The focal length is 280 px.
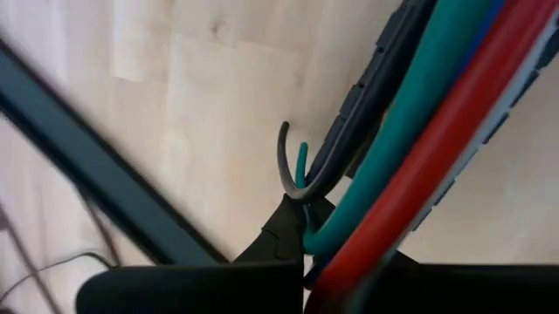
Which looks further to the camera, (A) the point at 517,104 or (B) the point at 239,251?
(B) the point at 239,251

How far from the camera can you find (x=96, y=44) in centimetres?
18.8

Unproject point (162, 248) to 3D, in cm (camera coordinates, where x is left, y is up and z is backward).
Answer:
(9.6, -7.1, -22.6)

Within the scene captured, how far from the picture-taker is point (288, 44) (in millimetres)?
152

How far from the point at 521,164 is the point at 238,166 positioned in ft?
0.50

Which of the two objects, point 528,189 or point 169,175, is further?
point 169,175

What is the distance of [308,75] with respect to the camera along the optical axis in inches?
6.05

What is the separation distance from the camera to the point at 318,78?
0.15 m

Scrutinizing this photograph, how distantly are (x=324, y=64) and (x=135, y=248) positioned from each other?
8.31 inches

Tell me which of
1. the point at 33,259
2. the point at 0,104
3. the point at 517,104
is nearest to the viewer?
the point at 517,104

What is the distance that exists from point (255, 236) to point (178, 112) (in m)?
0.10

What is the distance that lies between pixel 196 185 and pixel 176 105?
0.183 feet

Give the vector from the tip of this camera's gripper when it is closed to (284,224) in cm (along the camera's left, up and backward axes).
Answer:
(0.9, 0.1, 3.2)

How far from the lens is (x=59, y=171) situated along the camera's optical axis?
235 mm

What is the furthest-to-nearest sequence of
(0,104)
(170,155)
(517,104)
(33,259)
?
(33,259)
(0,104)
(170,155)
(517,104)

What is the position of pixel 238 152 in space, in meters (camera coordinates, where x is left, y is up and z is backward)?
(0.028, 0.005, -0.181)

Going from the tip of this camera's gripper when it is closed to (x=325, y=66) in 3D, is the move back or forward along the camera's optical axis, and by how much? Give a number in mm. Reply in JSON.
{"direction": "forward", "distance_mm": 40}

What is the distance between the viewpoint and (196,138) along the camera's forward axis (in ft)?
0.61

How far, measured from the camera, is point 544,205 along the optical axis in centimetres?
13.8

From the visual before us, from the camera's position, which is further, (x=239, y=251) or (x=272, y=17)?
(x=239, y=251)

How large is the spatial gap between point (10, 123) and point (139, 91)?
131 millimetres

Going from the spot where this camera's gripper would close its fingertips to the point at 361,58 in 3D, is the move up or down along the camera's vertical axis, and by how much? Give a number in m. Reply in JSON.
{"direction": "up", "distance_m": 0.071}

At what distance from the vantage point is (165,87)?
18.2cm

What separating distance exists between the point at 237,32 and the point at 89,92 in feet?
0.41

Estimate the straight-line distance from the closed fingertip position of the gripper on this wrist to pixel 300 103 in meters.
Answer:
0.07

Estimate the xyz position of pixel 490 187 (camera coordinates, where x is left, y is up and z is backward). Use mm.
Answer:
(-107, -14, -143)

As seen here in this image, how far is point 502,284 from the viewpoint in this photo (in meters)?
0.04
